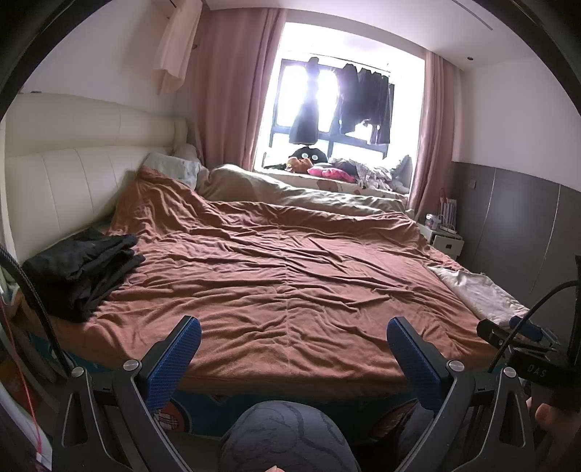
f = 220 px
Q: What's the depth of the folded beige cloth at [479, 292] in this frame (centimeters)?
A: Approximately 59.7 cm
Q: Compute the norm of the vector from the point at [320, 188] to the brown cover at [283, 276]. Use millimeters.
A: Approximately 1487 mm
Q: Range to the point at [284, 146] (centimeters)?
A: Approximately 260.9 cm
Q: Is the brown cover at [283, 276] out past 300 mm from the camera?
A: Yes
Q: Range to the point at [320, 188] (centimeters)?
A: Approximately 194.2 cm
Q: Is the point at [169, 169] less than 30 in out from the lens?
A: No
